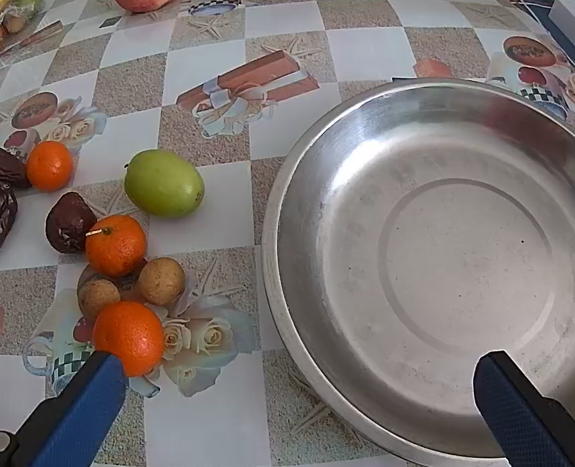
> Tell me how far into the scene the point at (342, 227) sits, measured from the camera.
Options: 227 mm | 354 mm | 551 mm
227 mm
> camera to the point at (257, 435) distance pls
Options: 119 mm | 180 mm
180 mm
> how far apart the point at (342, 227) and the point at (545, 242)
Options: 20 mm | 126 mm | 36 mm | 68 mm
126 mm
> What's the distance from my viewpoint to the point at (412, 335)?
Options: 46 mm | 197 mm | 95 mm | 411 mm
197 mm
